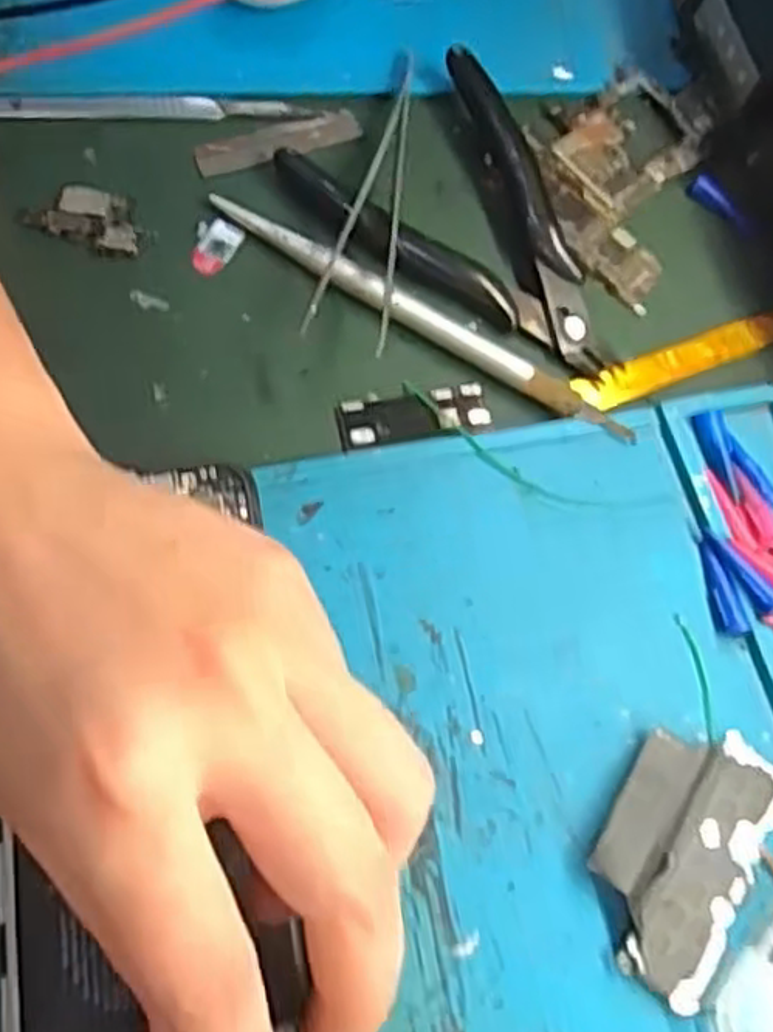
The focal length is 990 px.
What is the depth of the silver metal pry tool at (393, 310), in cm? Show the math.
Opposite edges: (208, 198), (606, 422)
True size parallel to the image plane ~ 13.7 cm
Size in pixels = sqrt((606 - 208)**2 + (422 - 198)**2) = 457 px
Distance = focal length * true size / size in pixels = 990 * 13.7 / 457 = 29.7 cm
